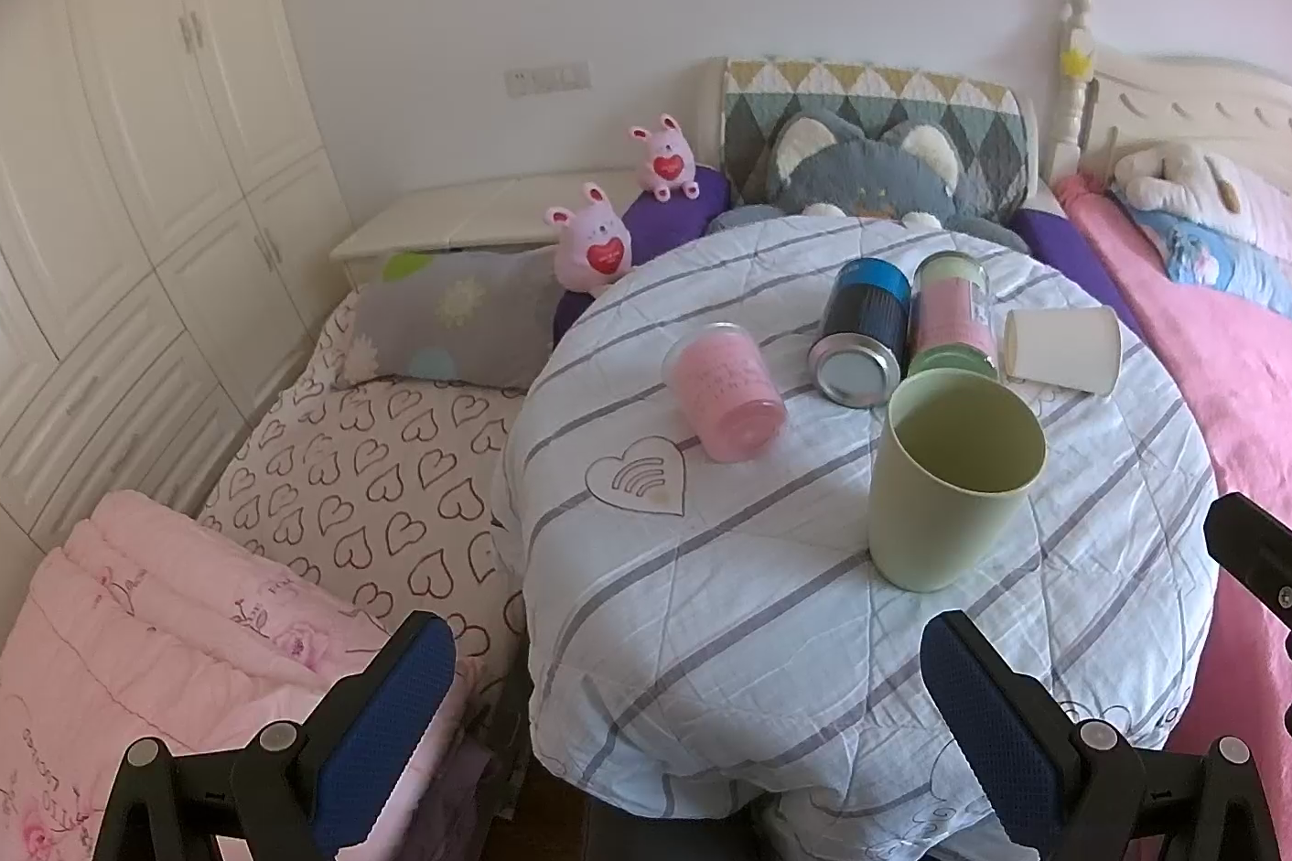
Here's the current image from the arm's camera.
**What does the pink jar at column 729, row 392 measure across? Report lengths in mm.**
Roughly 60 mm.

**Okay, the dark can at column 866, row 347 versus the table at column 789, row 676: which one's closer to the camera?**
The table.

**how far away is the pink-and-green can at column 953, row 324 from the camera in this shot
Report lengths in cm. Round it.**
Roughly 34 cm.

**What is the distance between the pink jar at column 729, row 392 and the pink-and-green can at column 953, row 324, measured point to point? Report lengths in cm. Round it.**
Roughly 16 cm.

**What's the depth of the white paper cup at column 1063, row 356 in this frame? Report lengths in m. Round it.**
Roughly 0.34 m.

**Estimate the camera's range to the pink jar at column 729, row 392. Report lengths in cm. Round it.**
Roughly 33 cm.

